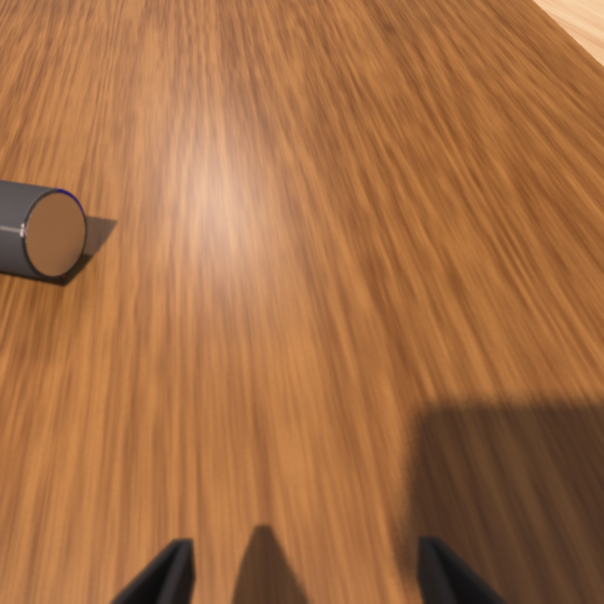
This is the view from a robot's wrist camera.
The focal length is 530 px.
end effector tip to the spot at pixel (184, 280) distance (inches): 3.5
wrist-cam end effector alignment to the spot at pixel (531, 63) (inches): 3.6 right and 3.8 up
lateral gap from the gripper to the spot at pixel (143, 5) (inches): 3.3 left
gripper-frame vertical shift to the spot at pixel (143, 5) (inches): 5.3 up
